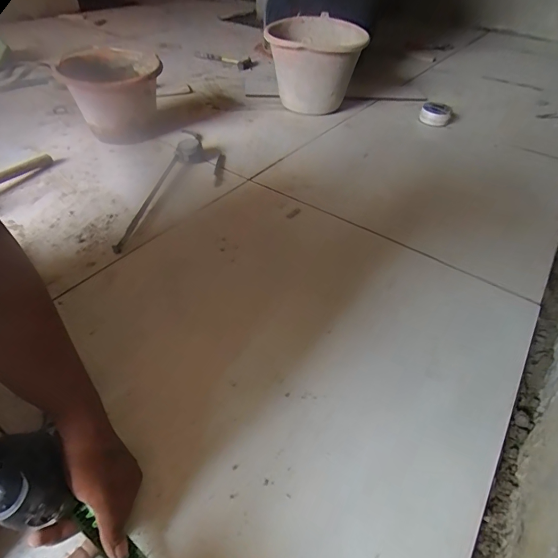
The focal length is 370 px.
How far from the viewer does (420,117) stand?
120.2 cm

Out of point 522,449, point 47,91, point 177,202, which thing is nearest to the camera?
point 522,449

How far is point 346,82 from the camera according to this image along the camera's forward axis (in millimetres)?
1140

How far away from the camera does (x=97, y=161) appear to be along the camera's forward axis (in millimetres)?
900

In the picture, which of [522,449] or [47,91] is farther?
[47,91]

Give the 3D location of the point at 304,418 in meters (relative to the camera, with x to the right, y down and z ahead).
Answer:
(0.030, 0.167, 0.438)

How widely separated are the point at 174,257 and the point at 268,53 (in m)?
1.396

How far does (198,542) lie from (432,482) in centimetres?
24.8

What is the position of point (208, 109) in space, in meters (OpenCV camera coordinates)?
(-0.224, -0.537, 1.162)

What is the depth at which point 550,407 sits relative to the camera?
0.459 metres

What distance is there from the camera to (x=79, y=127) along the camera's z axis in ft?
3.458

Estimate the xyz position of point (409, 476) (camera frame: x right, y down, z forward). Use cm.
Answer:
(14.3, 21.5, 39.9)

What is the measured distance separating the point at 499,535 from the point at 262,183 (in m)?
0.728

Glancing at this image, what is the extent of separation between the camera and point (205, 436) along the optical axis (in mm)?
425

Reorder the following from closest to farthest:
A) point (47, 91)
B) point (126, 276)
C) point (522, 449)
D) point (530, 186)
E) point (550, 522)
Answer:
point (550, 522), point (522, 449), point (126, 276), point (530, 186), point (47, 91)

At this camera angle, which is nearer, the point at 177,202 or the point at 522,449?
the point at 522,449

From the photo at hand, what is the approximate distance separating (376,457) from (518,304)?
1.226 feet

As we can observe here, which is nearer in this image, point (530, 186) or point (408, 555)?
point (408, 555)

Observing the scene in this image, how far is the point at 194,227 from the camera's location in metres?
0.706

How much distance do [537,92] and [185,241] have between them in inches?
65.38

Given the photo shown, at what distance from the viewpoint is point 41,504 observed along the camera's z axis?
0.294m

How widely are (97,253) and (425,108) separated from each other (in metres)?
1.089

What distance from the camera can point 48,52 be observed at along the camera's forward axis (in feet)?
5.809
